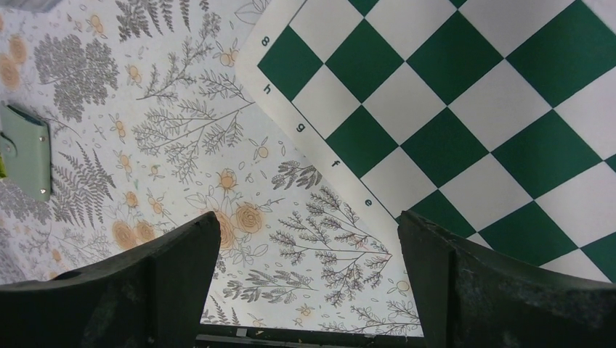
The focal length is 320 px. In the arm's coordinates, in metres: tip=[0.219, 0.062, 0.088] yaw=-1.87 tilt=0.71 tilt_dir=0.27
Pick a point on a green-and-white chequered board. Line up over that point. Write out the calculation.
Green-and-white chequered board: at (472, 109)
Spot straight below the gripper: (359, 172)
Gap right in the picture ~ 0.066 m
Gap up in the picture ~ 0.044 m
Picture right, in the arm's axes = (cos(yaw), sin(yaw)) = (cos(-1.87), sin(-1.87)) = (-0.295, -0.956)
Picture up, in the arm's axes = (-sin(yaw), cos(yaw)) = (0.956, -0.295)
Move = gap right * picture right + gap up * picture up = 0.066 * (-0.295, -0.956) + 0.044 * (0.956, -0.295) = (0.023, -0.076) m
Target = tip + move = (0.219, 0.062) + (0.023, -0.076) = (0.242, -0.014) m
Length of the move = sqrt(0.023**2 + (-0.076)**2) = 0.079 m
Already lined up (within 0.02 m)? 0.079 >= 0.02, so no
